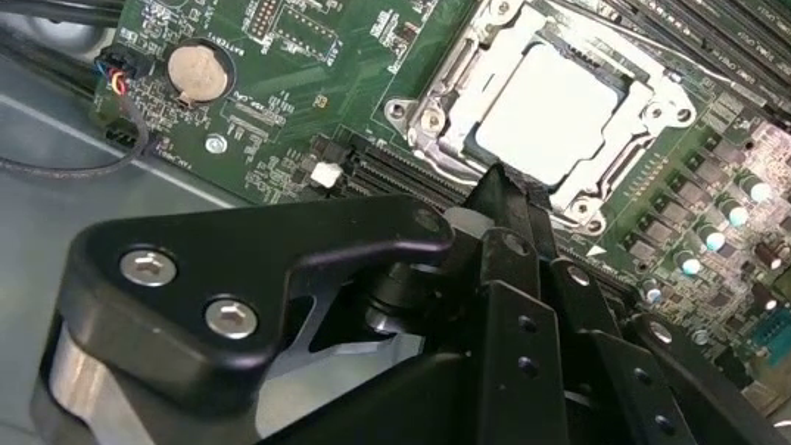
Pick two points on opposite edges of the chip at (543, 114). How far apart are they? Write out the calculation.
Physical size ≈ 4.3 cm
Endpoints: (504, 88), (596, 150)
Size in pixels = √((596 − 504)² + (150 − 88)²) = 111 px
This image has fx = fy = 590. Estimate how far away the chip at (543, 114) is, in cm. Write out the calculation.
Distance = focal length × physical size / size in pixels = 590 × 4.3 / 111 = 22.9 cm
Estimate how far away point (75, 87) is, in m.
0.222
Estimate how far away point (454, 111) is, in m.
0.213
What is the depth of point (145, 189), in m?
0.209
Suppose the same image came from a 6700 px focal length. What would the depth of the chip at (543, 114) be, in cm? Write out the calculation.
Distance = focal length × physical size / size in pixels = 6700 × 4.3 / 111 = 259.5 cm
